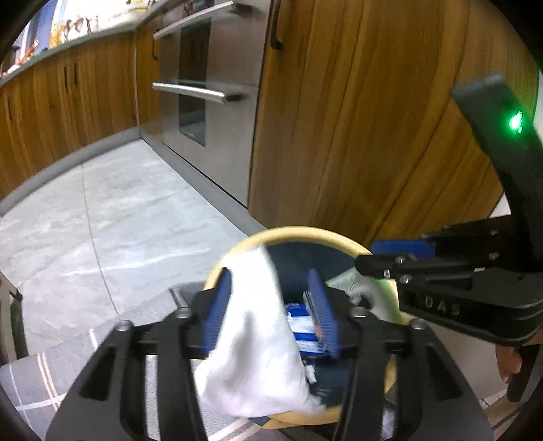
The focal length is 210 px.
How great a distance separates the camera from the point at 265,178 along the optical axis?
0.449 meters

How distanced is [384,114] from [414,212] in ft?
0.474

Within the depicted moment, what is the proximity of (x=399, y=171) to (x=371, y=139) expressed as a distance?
0.199 ft

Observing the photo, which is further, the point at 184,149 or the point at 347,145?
the point at 184,149

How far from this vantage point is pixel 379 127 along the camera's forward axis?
23.6 centimetres

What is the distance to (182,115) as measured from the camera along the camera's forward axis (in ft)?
1.939

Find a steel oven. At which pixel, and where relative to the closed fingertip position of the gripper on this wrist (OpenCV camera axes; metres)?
(203, 91), offset (-0.149, -0.335, 0.261)

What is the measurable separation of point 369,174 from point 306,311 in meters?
0.268

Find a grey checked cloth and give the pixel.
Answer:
[51,373]

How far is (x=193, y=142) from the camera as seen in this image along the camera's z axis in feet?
2.016

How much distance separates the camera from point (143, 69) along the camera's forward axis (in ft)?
2.272

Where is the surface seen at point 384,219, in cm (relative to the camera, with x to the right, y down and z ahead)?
(18.1, -0.4, 29.3)

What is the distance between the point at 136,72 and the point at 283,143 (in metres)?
1.145

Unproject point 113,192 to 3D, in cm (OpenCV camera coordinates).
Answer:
(-66.7, -13.1, 70.8)

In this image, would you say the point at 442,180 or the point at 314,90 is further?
the point at 314,90

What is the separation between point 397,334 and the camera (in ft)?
0.213

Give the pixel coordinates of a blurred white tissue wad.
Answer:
(251,339)

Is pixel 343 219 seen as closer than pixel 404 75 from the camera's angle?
No

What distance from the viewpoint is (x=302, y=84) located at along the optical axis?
28.3cm

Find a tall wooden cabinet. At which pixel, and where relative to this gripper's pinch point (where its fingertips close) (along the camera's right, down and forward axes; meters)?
[356,135], offset (0.129, -0.162, 0.136)

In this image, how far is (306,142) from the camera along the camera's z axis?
0.336 meters
